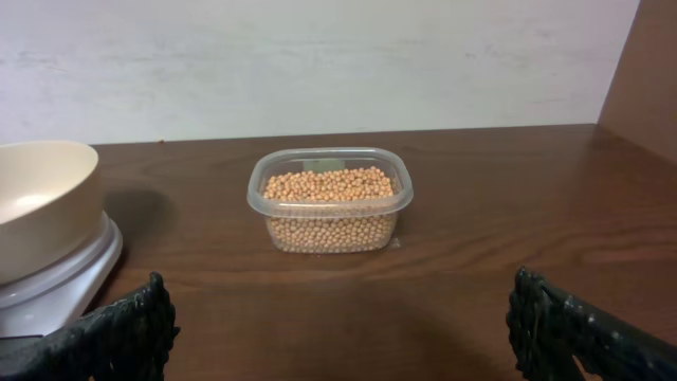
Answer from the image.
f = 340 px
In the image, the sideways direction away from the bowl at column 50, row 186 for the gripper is right.
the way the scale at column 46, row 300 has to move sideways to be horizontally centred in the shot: right.
